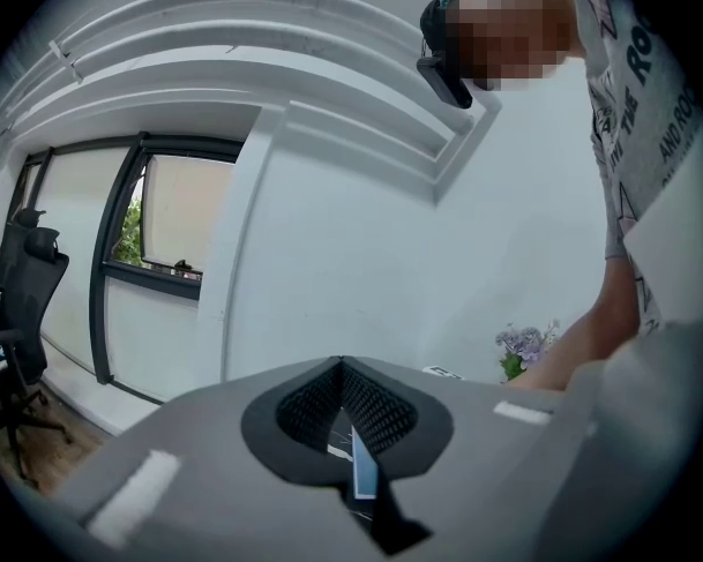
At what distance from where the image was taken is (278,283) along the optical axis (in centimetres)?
65.7

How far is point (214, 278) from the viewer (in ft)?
1.720

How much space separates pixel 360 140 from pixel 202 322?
112.8 centimetres

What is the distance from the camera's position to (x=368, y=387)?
0.083 m

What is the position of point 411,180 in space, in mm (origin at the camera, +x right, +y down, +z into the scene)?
(355, -583, 900)

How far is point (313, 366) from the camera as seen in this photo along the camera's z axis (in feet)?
0.317

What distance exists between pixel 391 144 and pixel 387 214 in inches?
18.51

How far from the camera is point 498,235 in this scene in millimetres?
599

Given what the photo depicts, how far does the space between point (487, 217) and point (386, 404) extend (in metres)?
0.898

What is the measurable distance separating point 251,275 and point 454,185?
1132 mm

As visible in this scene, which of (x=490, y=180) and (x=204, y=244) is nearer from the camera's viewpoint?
(x=490, y=180)

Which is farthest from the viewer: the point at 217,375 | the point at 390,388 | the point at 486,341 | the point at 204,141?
the point at 204,141

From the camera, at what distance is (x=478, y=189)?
690mm

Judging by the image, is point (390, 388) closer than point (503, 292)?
Yes

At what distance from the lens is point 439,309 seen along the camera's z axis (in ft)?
2.782

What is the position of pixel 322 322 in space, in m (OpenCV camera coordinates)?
(-0.122, 0.177, 0.723)

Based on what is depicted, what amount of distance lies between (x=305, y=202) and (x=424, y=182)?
2.431 feet

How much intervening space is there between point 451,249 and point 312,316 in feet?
2.488

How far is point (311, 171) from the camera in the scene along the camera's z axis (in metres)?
0.691

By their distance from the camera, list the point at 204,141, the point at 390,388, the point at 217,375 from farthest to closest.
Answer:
the point at 204,141
the point at 217,375
the point at 390,388

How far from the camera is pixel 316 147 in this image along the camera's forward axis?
696 millimetres

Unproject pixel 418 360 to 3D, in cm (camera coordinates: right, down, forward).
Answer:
(37.8, 45.1, 91.0)

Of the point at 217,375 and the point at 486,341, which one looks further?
the point at 486,341
